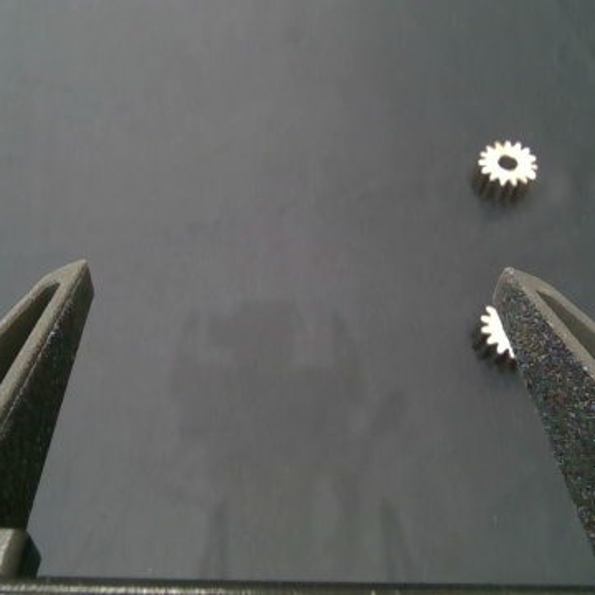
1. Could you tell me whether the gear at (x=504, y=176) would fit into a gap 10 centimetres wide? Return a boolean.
True
